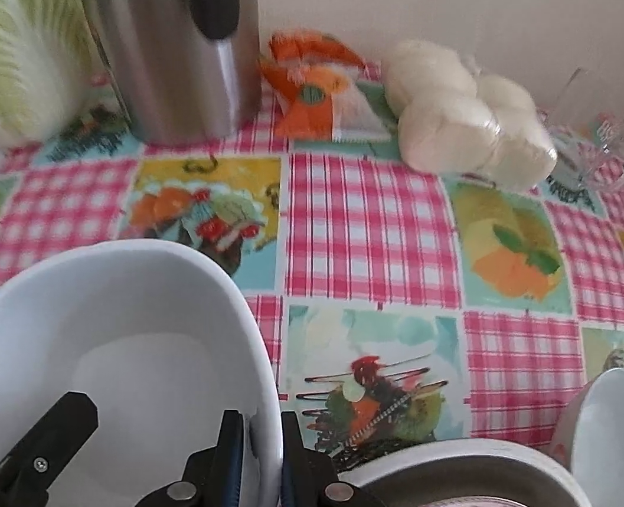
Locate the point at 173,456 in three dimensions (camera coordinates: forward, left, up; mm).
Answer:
(125, 56, -83)

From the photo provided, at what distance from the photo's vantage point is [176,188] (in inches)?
10.17

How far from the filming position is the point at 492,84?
272 millimetres

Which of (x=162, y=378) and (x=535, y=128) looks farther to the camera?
(x=535, y=128)

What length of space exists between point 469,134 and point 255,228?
0.17m

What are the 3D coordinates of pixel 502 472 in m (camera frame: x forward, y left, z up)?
(0.134, -0.098, -0.097)

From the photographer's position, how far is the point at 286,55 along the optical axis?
0.985ft

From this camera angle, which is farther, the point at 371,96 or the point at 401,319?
the point at 371,96

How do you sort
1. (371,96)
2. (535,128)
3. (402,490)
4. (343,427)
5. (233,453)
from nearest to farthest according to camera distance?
1. (233,453)
2. (402,490)
3. (343,427)
4. (535,128)
5. (371,96)

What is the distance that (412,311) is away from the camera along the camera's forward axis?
0.23 metres

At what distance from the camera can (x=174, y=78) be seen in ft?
0.76

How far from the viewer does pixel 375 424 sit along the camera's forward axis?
0.629 feet

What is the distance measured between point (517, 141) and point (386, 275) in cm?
15.8

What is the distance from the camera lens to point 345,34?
378mm

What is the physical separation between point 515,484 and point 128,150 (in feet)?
1.18

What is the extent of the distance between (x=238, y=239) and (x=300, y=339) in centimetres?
8.0

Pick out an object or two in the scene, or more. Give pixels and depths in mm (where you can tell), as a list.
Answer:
- thermos jug (177, 22): 193 mm
- checked tablecloth (372, 228): 254 mm
- metal basin (567, 494)

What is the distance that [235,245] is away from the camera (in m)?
0.24
